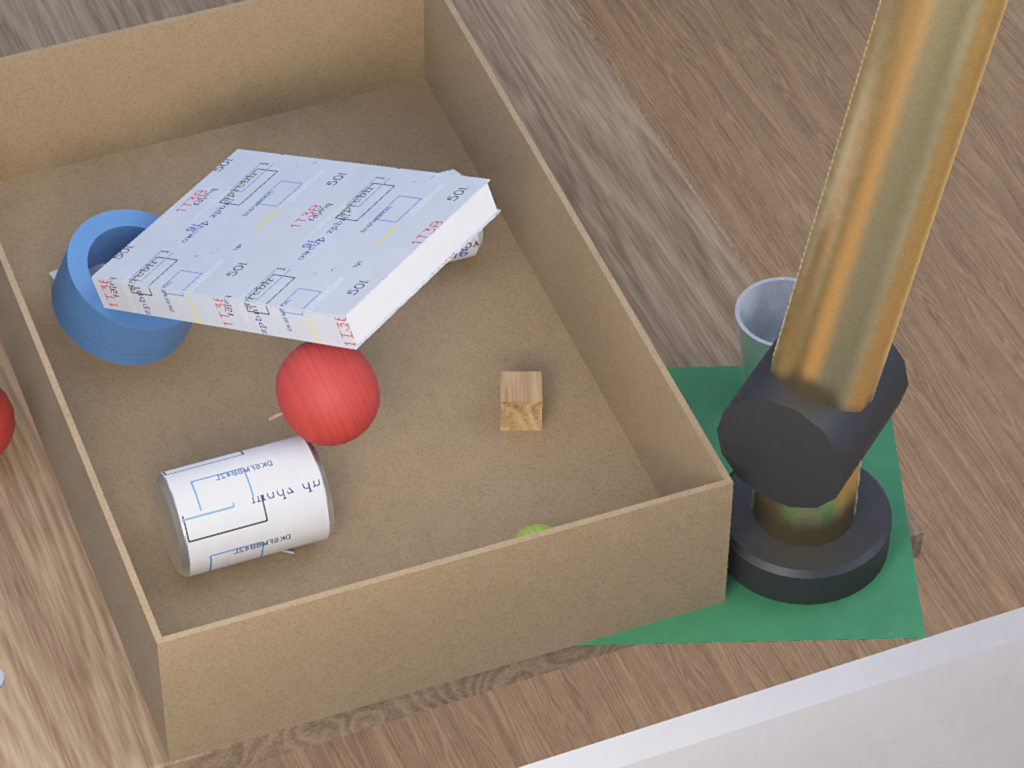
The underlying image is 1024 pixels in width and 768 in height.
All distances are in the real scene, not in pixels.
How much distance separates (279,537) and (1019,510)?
4.960 feet

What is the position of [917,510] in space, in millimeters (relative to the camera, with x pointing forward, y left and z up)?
(3717, -434, -135)

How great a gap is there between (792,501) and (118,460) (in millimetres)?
495

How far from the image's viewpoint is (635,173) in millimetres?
2712

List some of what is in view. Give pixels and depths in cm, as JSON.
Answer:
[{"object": "can", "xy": [243, 505], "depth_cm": 236.3}, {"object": "book", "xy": [297, 246], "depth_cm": 242.5}]

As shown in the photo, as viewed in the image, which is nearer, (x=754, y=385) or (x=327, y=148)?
(x=754, y=385)

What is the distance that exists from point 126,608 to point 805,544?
1.531 feet

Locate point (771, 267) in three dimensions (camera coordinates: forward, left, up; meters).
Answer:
(3.984, -0.298, 0.134)

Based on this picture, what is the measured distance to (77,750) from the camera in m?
2.303

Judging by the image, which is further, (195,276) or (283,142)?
(283,142)

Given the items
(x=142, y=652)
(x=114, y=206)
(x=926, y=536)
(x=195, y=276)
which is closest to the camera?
(x=142, y=652)

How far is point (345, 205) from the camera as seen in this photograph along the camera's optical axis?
2.453 metres

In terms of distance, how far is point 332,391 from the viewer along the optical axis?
2.355 m

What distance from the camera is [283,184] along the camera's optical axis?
250.8cm

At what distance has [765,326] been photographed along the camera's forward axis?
8.330ft

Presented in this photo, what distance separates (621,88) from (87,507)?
2.139ft

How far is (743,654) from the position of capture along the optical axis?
357.3 centimetres

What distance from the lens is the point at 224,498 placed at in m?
2.361
